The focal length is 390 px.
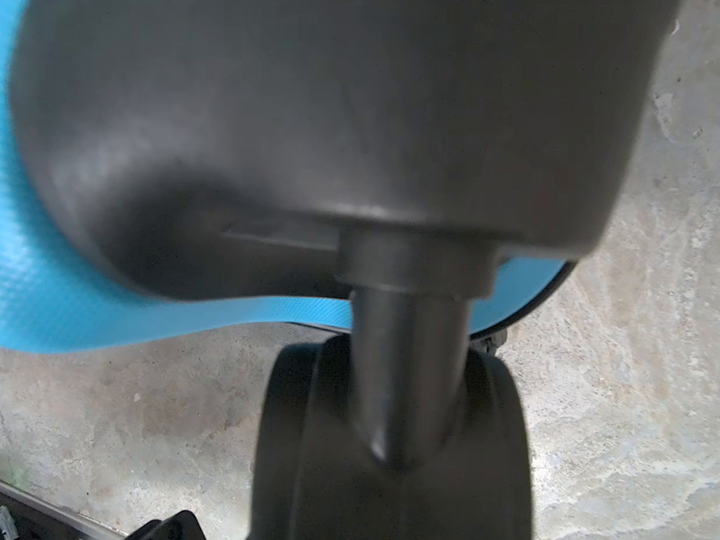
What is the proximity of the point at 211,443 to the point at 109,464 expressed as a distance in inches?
5.02

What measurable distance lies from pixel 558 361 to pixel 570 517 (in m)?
0.091

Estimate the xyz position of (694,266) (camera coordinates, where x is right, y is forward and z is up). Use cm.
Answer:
(17.8, 20.3, 0.1)

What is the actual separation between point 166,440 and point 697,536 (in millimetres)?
383

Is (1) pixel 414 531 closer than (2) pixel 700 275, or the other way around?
(1) pixel 414 531

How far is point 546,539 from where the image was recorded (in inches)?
9.23

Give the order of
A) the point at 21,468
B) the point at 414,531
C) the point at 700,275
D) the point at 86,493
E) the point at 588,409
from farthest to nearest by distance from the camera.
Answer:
the point at 21,468
the point at 86,493
the point at 588,409
the point at 700,275
the point at 414,531

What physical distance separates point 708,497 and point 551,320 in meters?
0.121

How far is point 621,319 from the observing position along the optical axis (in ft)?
0.707

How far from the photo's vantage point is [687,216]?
0.665 feet

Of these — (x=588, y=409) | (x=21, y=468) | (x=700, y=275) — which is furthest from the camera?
(x=21, y=468)

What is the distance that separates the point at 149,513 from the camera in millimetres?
354

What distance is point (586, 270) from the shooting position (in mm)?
221

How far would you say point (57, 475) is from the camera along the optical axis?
1.302 ft

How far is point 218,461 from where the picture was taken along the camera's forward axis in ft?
1.058

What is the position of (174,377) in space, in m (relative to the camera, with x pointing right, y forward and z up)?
(-0.158, 0.334, -0.086)

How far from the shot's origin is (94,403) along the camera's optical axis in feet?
1.218

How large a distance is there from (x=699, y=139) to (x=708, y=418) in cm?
13.9

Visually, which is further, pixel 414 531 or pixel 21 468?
pixel 21 468

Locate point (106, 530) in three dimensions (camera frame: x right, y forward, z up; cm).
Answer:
(-24.5, 37.5, -23.6)

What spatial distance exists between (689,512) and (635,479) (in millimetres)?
30

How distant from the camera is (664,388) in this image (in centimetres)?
21.0

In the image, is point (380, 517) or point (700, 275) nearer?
point (380, 517)
